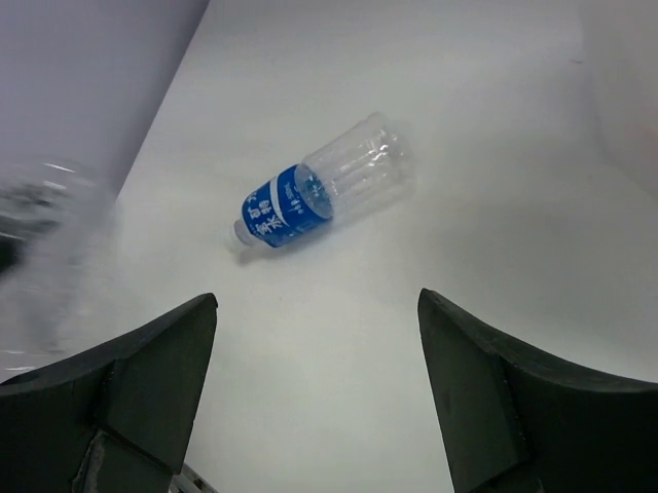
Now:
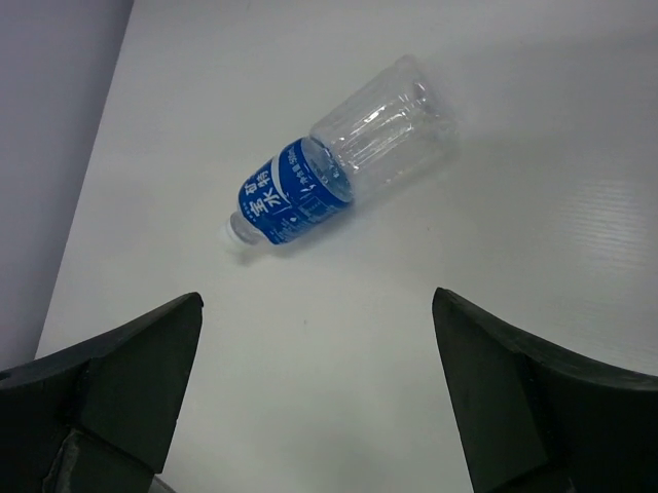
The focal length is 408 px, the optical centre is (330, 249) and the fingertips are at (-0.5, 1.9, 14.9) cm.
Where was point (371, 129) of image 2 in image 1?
[349, 164]
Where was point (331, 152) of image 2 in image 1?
[318, 178]
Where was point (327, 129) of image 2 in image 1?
[316, 160]
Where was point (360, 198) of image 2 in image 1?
[337, 216]
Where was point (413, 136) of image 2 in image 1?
[379, 174]
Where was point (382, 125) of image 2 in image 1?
[357, 162]
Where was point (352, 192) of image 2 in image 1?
[331, 211]
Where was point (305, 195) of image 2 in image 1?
[296, 210]
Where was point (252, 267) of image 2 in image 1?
[248, 267]
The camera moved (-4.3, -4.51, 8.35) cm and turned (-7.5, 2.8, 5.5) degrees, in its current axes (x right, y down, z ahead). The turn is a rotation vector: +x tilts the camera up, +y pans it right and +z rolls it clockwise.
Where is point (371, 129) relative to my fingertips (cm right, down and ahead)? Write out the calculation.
Same point in image 1: (349, 164)
Lens distortion: small
Without the rotation = (349, 164) rotated by (7.5, -2.8, -5.5) degrees = (318, 106)
Disparity in x = 318 − 371 = -53 px
Pixels from centre = 318 − 330 = -12 px
Depth = (focal length × move right − pixels from centre × move ahead) / disparity = (408 × (-4.3) − (-12) × 8.35) / (-53) = (-1754.4 − (-100.2)) / (-53) = -1654.2 / (-53) = 31.2 cm
Right of the camera = (x − centre x) × depth / focal length = (371 − 330) × 31.2 / 408 = 3.1 cm
Down from the camera = (y − centre y) × depth / focal length = (129 − 249) × 31.2 / 408 = -9.2 cm
Offset = (right, down, depth) − fingertips = (3.1, -9.2, 31.2) − (-0.5, 1.9, 14.9) = (3.6, -11.1, 16.3) cm
Would closing now pinch that exact spot? no
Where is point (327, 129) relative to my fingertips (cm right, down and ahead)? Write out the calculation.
Same point in image 1: (316, 160)
Lens distortion: small
Without the rotation = (316, 160) rotated by (7.5, -2.8, -5.5) degrees = (284, 105)
Disparity in x = 284 − 327 = -43 px
Pixels from centre = 284 − 330 = -46 px
Depth = (focal length × move right − pixels from centre × move ahead) / disparity = (408 × (-4.3) − (-46) × 8.35) / (-43) = (-1754.4 − (-384.1)) / (-43) = -1370.3 / (-43) = 31.9 cm
Right of the camera = (x − centre x) × depth / focal length = (327 − 330) × 31.9 / 408 = -0.2 cm
Down from the camera = (y − centre y) × depth / focal length = (129 − 249) × 31.9 / 408 = -9.4 cm
Offset = (right, down, depth) − fingertips = (-0.2, -9.4, 31.9) − (-0.5, 1.9, 14.9) = (0.3, -11.3, 17.0) cm
Would closing now pinch that exact spot? no
